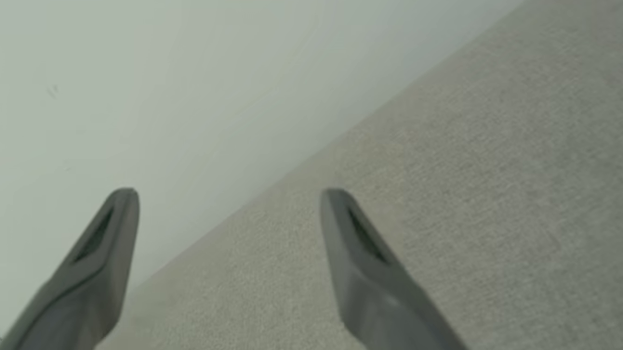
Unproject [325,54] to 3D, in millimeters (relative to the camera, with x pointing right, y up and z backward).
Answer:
(16, 152, -582)

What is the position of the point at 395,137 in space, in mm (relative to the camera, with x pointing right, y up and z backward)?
(64, 30, -377)

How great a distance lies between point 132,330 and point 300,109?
0.352 meters

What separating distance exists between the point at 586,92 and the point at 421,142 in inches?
4.04

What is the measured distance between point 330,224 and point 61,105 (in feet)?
2.088

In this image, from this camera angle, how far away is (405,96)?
0.421 m

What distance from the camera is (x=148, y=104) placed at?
61.1 centimetres

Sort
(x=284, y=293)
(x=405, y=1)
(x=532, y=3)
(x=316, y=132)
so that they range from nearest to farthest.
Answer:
(x=284, y=293), (x=532, y=3), (x=405, y=1), (x=316, y=132)

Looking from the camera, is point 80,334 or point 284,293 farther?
point 284,293

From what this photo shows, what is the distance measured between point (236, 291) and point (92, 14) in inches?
16.12

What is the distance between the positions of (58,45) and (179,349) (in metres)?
0.440

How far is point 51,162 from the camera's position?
66.0 centimetres

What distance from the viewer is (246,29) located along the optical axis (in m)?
0.559

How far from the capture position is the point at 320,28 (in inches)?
22.21

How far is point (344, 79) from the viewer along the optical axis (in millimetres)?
601

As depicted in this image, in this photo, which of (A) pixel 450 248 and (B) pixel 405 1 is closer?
(A) pixel 450 248

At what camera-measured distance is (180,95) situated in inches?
23.80

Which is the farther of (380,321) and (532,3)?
(532,3)

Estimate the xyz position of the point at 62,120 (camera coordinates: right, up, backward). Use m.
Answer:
(-0.368, 0.083, -0.620)

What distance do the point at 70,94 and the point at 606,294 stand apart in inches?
24.77

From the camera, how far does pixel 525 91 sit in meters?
0.309

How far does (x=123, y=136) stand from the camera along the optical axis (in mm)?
637

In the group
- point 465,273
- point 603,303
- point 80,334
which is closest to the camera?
point 80,334
